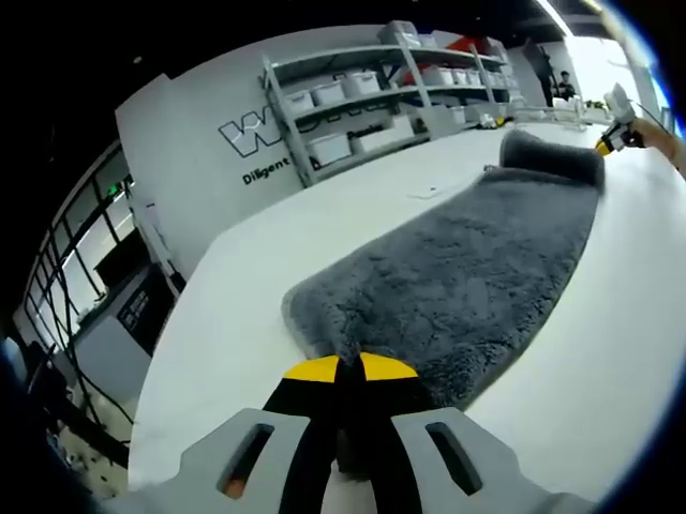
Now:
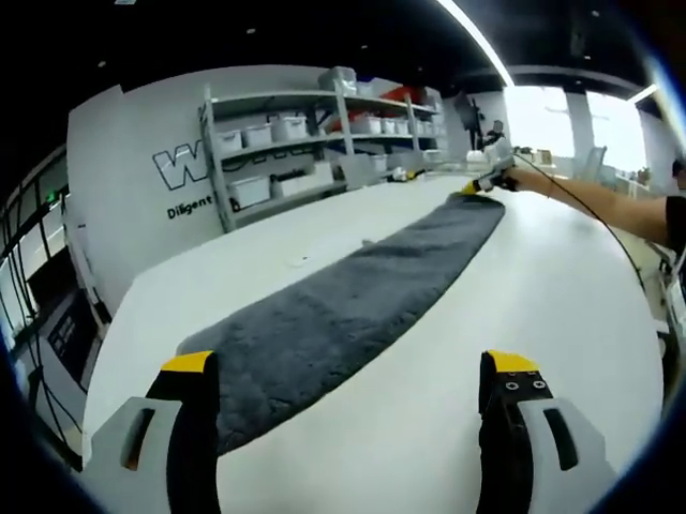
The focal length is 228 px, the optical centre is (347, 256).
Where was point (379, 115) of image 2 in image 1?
[448, 66]
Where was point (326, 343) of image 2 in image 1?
[518, 265]
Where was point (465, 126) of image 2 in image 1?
[538, 76]
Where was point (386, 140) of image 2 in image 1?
[460, 92]
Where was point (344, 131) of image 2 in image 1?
[417, 83]
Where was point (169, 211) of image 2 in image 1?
[245, 177]
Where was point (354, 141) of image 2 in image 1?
[429, 93]
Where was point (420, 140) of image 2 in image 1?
[494, 91]
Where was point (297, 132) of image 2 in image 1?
[369, 87]
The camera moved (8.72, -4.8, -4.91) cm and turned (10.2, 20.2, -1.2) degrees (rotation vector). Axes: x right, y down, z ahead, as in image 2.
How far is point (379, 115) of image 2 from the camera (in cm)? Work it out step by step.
Same point in image 1: (448, 66)
Lens distortion: too large to triangulate
Depth by eye ≈ 344.4 cm
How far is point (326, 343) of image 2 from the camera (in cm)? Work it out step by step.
Same point in image 1: (518, 265)
Lens distortion: too large to triangulate
Depth by eye ≈ 20.4 cm
